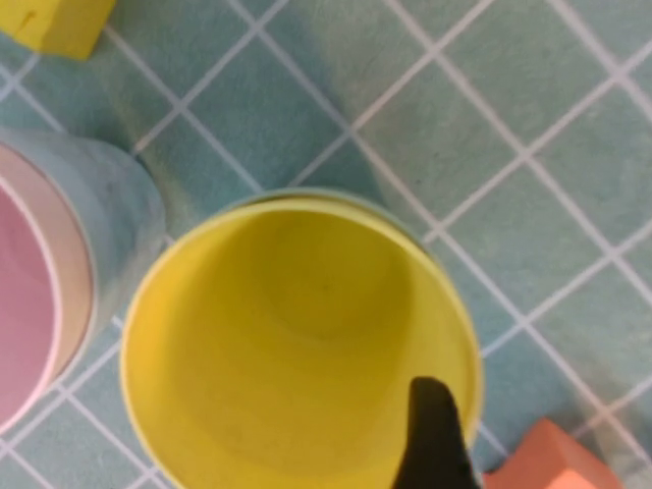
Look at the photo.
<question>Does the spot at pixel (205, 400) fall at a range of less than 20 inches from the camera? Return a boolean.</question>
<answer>True</answer>
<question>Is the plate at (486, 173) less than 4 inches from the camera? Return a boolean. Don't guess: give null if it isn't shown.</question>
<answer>null</answer>
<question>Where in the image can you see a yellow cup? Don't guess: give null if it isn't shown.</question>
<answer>(296, 335)</answer>
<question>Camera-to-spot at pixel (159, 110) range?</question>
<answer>It's roughly 8.7 inches from the lens.</answer>
